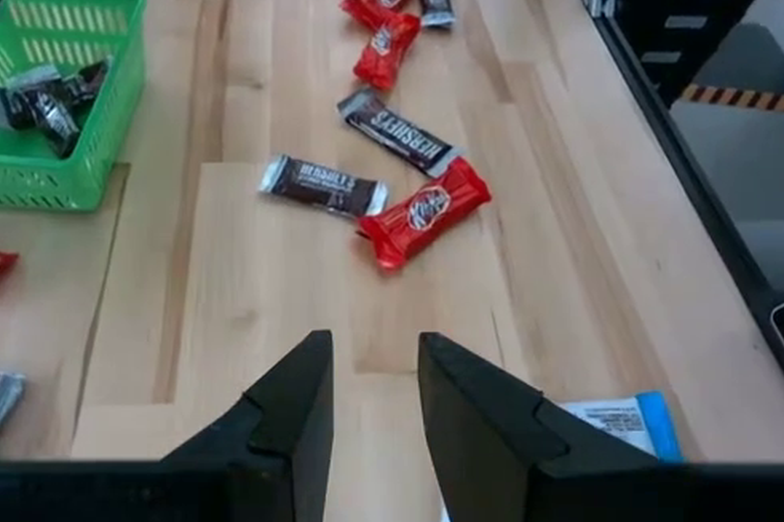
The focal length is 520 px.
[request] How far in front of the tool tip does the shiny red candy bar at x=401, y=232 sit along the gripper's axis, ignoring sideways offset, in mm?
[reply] Approx. 186 mm.
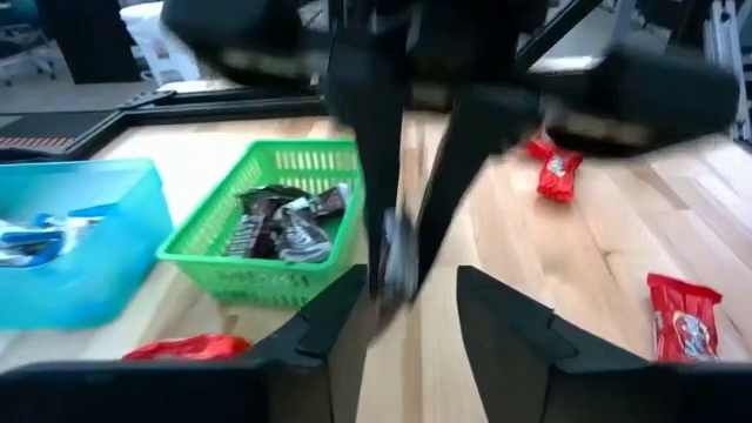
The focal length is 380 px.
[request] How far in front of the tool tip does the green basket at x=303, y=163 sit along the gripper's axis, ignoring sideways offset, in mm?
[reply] Approx. 238 mm.
